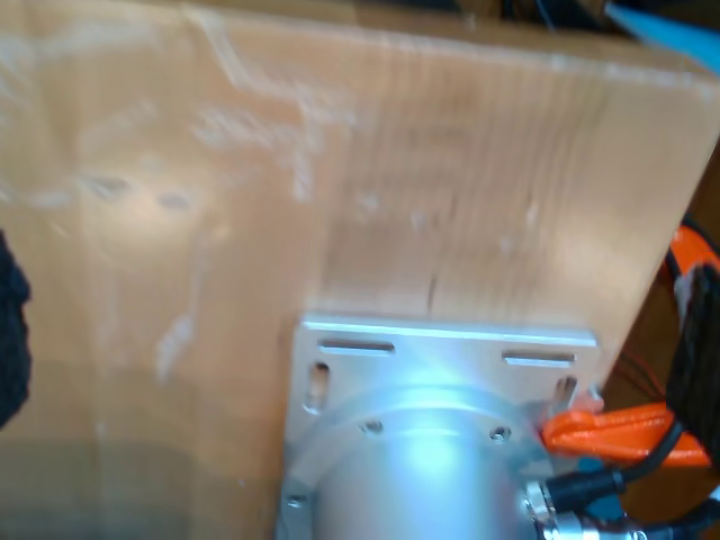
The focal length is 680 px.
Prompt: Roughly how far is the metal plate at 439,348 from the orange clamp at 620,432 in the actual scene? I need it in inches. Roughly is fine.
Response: approximately 3 inches

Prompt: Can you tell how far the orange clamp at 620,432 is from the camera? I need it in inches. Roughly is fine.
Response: approximately 11 inches

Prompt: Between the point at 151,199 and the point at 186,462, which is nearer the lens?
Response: the point at 151,199

